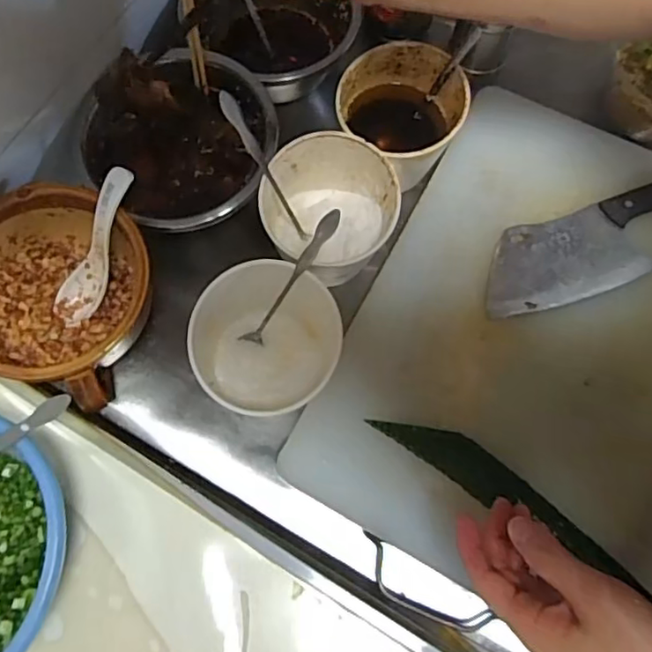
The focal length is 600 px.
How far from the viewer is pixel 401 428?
1.549 feet

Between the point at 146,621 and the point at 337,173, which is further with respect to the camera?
the point at 337,173

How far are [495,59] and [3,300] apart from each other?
0.52 m

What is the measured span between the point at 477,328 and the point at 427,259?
0.246 ft

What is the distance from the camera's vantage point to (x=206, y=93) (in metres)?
0.54

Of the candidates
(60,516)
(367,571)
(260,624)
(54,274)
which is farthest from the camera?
(367,571)

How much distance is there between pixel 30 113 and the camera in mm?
461

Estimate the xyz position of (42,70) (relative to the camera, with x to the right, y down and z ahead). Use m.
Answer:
(-0.225, -0.204, 0.452)

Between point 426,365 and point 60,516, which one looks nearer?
point 60,516

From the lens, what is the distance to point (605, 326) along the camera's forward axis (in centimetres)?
52.8

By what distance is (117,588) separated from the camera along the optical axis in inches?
16.85

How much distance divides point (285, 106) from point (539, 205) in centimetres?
27.6

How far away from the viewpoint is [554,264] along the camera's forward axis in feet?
1.76

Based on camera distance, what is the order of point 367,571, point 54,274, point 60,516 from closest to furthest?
point 60,516 → point 54,274 → point 367,571

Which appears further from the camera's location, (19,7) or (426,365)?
(426,365)

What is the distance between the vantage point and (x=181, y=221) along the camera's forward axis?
0.49 m

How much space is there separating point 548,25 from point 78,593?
19.72 inches

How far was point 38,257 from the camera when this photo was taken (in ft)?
1.66

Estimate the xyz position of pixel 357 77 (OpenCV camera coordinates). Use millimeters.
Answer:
(29, -231, 536)

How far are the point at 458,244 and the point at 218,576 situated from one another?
33.6cm

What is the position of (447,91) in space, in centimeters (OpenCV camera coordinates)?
(11.0, -21.3, 52.5)

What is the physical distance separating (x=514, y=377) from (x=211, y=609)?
0.955ft

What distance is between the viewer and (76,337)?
1.561 feet
